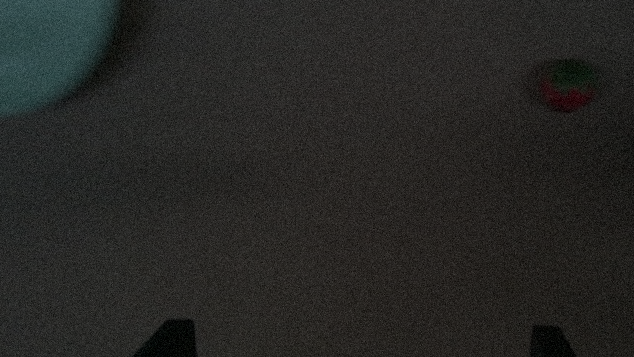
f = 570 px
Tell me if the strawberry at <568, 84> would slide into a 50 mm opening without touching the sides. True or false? true
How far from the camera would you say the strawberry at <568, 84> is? 350 mm
